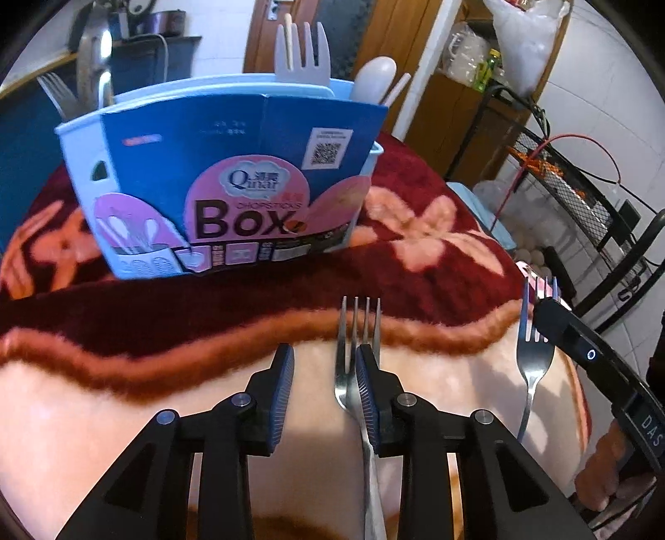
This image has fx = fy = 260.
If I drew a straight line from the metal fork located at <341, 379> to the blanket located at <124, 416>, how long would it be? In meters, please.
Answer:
0.119 m
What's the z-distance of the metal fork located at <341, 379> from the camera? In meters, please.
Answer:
0.129 m
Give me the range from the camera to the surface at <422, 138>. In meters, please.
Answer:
0.989 m
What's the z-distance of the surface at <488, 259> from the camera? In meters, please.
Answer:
0.235 m
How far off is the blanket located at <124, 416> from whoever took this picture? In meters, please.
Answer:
0.086 m
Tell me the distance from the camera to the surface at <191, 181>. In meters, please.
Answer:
0.094 m
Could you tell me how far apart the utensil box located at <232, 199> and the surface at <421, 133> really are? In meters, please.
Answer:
1.209 m
